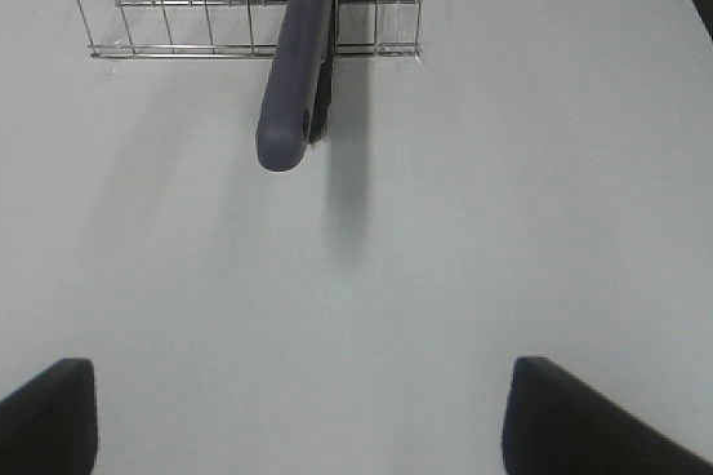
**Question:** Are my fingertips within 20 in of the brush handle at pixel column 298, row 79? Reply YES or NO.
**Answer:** YES

